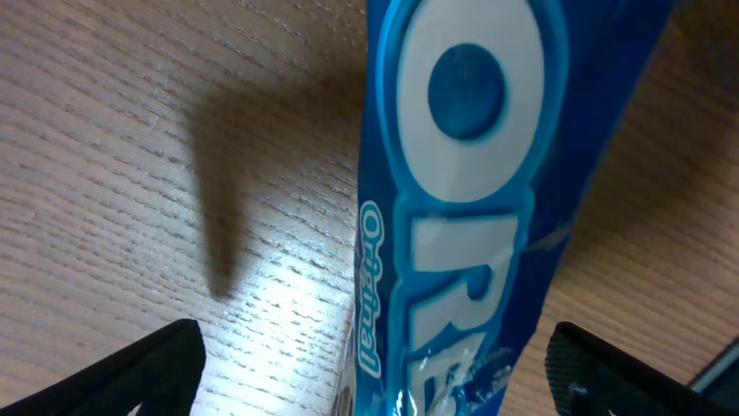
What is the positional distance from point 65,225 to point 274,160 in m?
0.057

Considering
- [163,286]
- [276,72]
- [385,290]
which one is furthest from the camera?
[163,286]

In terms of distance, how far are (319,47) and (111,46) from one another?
0.044 metres

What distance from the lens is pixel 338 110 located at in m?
0.087

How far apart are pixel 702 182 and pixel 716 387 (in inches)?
2.96

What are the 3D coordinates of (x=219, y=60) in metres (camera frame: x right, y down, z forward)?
(-0.033, -0.032, 0.081)

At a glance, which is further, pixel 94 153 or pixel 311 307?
pixel 311 307

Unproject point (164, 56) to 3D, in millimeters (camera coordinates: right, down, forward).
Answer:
(-45, -33, 80)

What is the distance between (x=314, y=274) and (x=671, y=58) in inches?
4.02

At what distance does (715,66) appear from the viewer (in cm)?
8.7

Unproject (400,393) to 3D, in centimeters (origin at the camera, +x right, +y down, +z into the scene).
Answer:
(0.5, 3.2, 6.4)

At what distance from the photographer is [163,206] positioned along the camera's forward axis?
9.4cm

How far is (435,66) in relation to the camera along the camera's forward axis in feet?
0.164

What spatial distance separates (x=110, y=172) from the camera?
9.0 centimetres

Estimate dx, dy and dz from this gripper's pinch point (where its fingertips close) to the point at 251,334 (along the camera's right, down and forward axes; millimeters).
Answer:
(-35, 4, 15)

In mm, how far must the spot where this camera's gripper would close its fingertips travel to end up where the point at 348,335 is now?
19

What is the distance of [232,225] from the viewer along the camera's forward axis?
9.7 centimetres

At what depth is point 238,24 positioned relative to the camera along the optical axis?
7.9cm

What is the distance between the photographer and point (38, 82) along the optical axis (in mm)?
81

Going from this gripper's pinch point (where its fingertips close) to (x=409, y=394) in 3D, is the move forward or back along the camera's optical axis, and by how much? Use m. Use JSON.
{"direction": "back", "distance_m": 0.031}

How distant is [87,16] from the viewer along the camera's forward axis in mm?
77

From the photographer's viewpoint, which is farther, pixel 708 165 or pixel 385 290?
pixel 708 165

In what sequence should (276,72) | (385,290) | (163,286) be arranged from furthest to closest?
1. (163,286)
2. (276,72)
3. (385,290)

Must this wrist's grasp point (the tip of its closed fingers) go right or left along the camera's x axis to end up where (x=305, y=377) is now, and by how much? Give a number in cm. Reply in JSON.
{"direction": "left", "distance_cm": 2.0}

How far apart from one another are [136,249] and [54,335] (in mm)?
41

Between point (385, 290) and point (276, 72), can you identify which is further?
point (276, 72)
